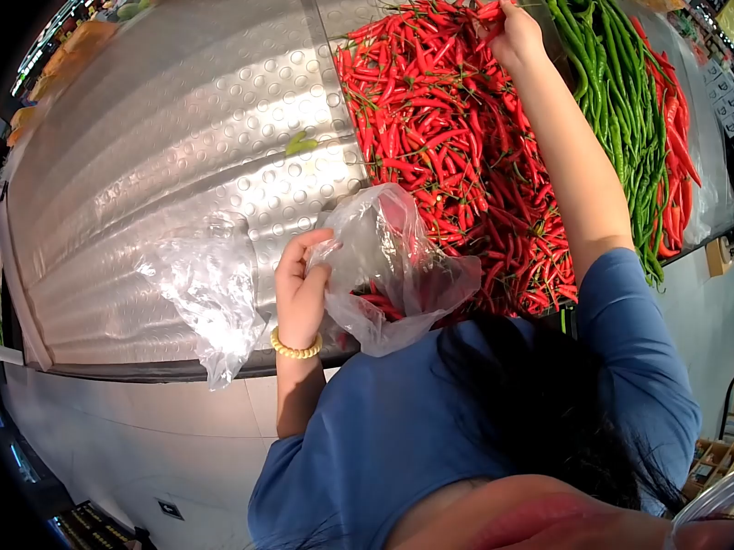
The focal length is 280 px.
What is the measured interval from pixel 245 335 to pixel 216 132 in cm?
34.9

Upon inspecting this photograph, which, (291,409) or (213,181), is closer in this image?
(291,409)

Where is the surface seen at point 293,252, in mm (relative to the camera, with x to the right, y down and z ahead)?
(-75, -22, 279)

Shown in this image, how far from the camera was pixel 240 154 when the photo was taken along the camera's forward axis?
0.402 metres

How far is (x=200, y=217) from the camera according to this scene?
0.432 metres

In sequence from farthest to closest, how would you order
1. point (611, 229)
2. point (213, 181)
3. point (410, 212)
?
point (213, 181), point (410, 212), point (611, 229)

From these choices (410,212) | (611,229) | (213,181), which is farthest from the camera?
(213,181)

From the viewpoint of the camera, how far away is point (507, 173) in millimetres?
359

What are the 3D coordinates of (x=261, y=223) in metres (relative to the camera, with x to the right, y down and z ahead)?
(-0.175, -0.082, 0.438)

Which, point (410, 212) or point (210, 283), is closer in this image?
point (410, 212)

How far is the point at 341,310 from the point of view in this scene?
0.919ft

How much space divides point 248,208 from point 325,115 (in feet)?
0.640

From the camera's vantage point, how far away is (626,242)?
0.641 ft

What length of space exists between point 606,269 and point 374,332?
9.43 inches

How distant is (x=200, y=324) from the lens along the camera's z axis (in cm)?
47.2

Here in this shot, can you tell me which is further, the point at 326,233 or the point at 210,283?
the point at 210,283

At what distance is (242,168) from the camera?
1.330 feet

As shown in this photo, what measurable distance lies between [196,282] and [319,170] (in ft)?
0.985

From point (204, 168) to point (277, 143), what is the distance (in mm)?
141

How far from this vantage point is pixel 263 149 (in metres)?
0.402

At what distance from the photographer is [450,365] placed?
0.769 ft

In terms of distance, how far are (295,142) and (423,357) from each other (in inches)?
14.12

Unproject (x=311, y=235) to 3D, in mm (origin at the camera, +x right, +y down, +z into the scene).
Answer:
(-58, -40, 287)
